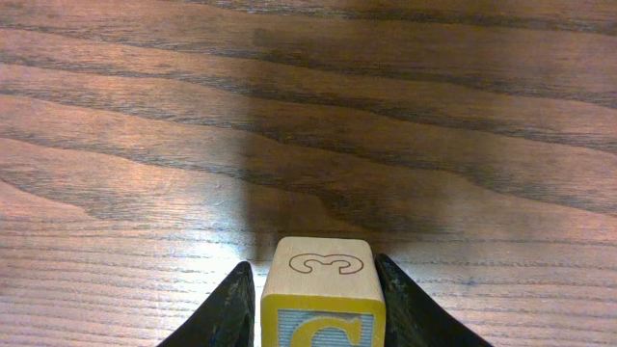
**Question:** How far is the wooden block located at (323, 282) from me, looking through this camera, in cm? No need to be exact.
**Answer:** About 8 cm.

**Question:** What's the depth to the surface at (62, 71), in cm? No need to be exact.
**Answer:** About 9 cm from the camera.

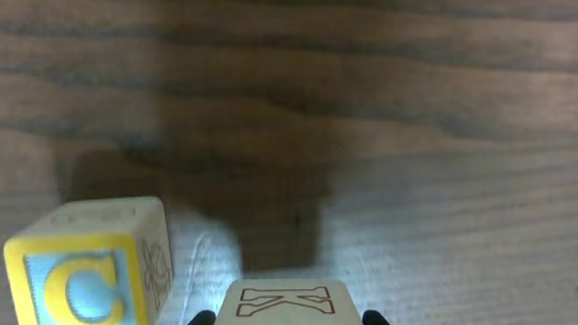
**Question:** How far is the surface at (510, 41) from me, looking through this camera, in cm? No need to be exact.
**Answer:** About 12 cm.

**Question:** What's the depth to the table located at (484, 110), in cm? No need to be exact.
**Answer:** About 12 cm from the camera.

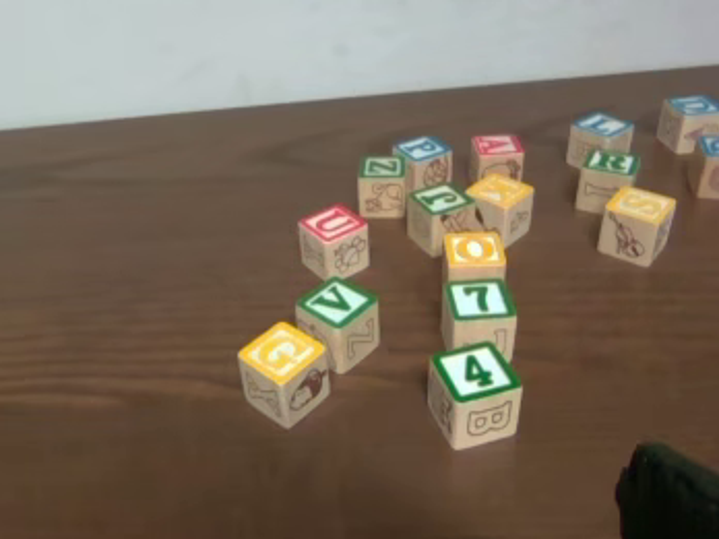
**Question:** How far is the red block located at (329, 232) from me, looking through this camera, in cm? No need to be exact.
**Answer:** About 38 cm.

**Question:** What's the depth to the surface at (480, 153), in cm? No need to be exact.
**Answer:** About 45 cm from the camera.

